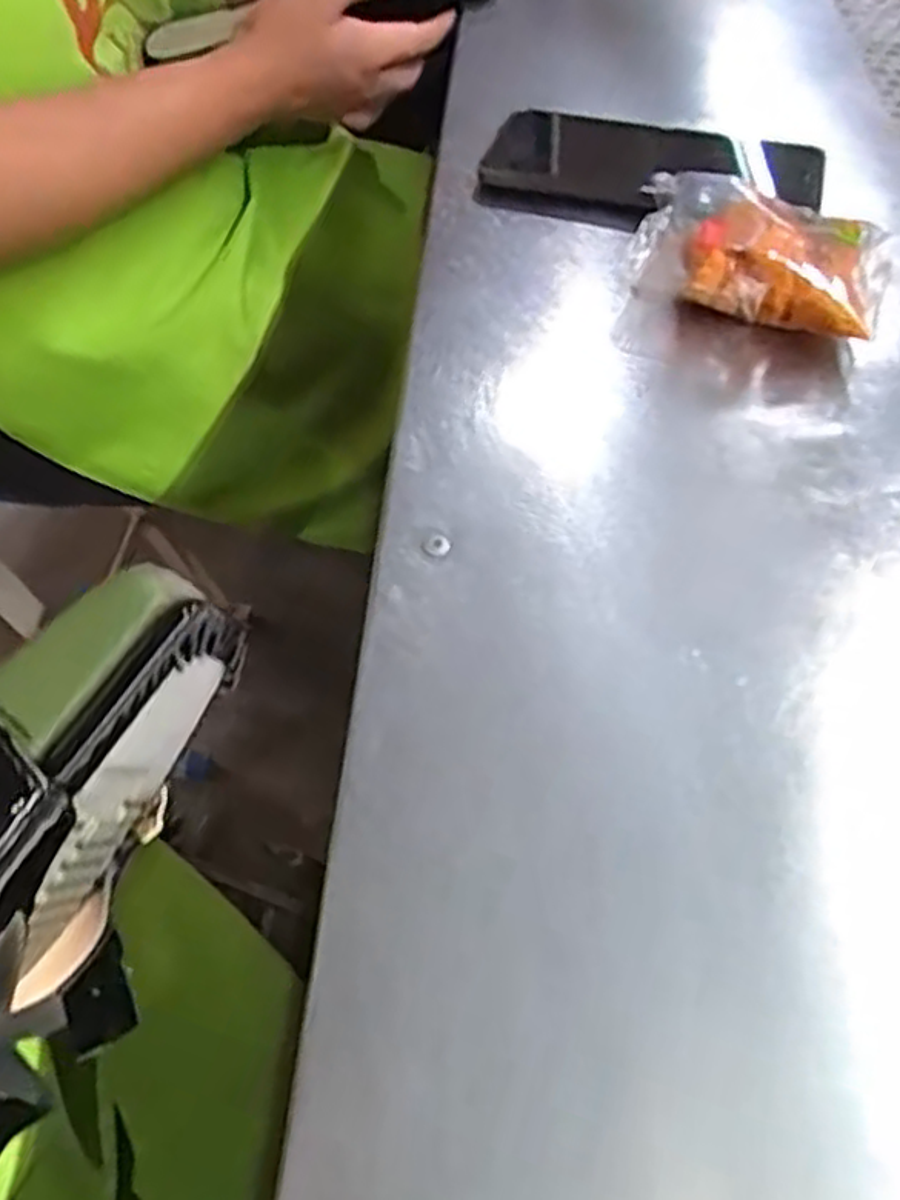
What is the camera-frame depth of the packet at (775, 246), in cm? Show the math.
Edges: (639, 226), (883, 293)
True span across the view ≈ 10.9 cm
Apparent span = √((883 − 639)² + (293 − 226)²) = 253 px
Focal length ≈ 930 px
Depth = focal length × true span / apparent span = 930 × 10.9 / 253 = 40.1 cm
